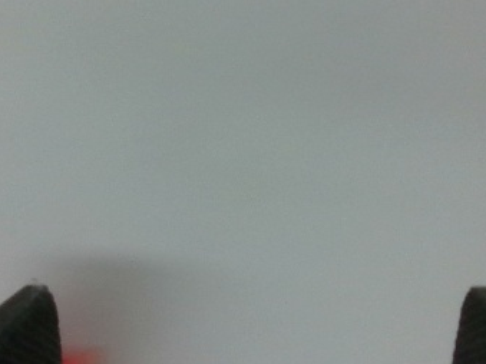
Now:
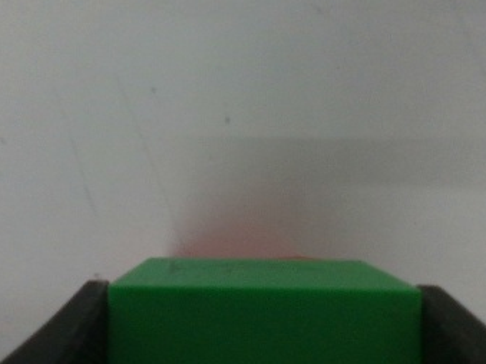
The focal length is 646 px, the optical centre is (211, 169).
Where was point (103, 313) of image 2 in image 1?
on the gripper
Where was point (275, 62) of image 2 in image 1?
[139, 180]
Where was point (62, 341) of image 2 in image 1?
on the gripper
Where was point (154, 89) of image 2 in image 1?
[44, 190]
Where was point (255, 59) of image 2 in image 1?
[124, 176]
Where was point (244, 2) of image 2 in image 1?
[123, 130]
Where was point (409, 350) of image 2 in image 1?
on the gripper
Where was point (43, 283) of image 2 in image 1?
out of view
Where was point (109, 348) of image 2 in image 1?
on the gripper
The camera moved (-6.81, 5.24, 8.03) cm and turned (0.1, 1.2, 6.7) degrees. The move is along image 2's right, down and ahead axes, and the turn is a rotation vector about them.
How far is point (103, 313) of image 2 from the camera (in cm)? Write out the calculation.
In image 1: it moves with the camera, so can't triangulate
Depth: about 10.9 cm
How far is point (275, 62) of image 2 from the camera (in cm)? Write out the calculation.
In image 1: (139, 180)
Lens distortion: small
Corrected for the turn = (139, 180) rotated by (-0.1, -1.2, -6.7) degrees = (127, 190)
Parallax in x = 127 - 275 = -148 px
Pixels from centre = 127 - 211 = -84 px
Depth = (focal length * move right - pixels from centre * move ahead) / parallax = (646 * (-6.81) - (-84) * 8.03) / (-148) = (-4399.26 - (-674.52)) / (-148) = -3724.74 / (-148) = 25.2 cm
